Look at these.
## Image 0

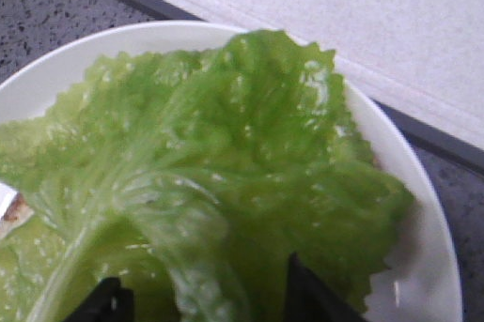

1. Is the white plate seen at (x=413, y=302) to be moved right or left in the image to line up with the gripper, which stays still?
left
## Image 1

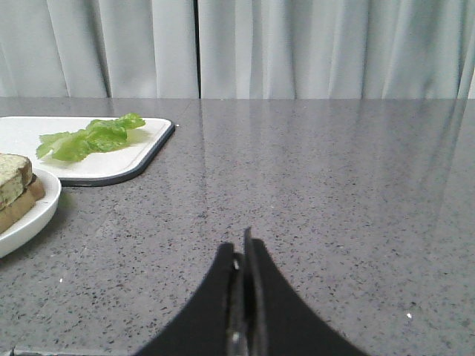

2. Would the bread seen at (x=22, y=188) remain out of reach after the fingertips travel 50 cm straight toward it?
no
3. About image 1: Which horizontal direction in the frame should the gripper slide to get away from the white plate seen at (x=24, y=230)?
right
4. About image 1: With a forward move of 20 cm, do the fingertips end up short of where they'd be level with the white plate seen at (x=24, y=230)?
no
